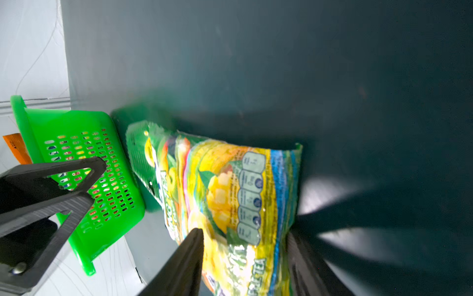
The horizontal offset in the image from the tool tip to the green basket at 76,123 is 24 cm to the left.
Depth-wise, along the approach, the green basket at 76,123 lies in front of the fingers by 17 cm.
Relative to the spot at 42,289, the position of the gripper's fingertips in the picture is higher.
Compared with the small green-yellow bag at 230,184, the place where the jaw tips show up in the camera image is lower.
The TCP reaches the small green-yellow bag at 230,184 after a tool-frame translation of 1 cm to the left, 4 cm up and 0 cm forward.
